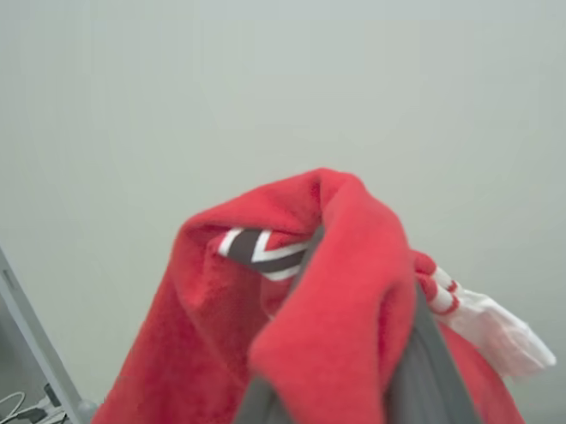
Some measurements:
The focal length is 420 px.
Operator: Is the point at (x=161, y=94) more than 40 centimetres from where the picture was taken?
Robot: yes
Operator: Is the point at (x=551, y=213) more than 30 centimetres from where the picture was taken?
Robot: yes
Operator: Is the point at (x=511, y=138) more than 22 centimetres from where the picture was taken?
Robot: yes
Operator: Is the point at (x=22, y=304) more than 40 centimetres from where the picture was taken?
Robot: yes
Operator: Is the point at (x=127, y=248) more than 50 centimetres from where the picture was taken?
Robot: yes
Operator: Is the point at (x=225, y=81) more than 80 centimetres from where the picture was taken?
Robot: no
Operator: How far off is the point at (x=557, y=98) from whoever took this picture? Spell it out.
Robot: forty centimetres
